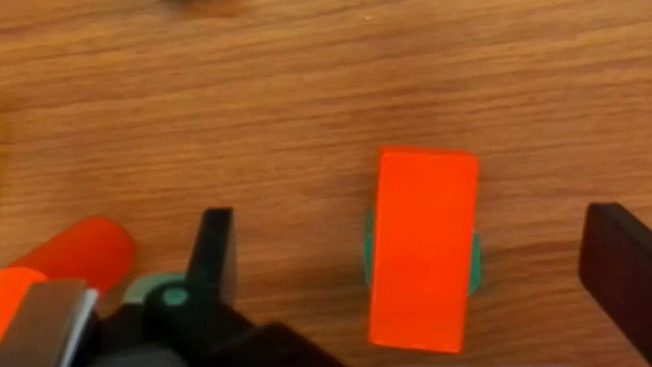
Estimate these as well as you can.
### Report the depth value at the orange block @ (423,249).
roughly 193 mm

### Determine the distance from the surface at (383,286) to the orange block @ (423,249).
roughly 17 mm

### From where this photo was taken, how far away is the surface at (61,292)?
roughly 110 mm

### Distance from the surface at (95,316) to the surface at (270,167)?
roughly 147 mm

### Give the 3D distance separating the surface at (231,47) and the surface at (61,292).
roughly 153 mm

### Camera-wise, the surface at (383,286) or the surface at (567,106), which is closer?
the surface at (383,286)

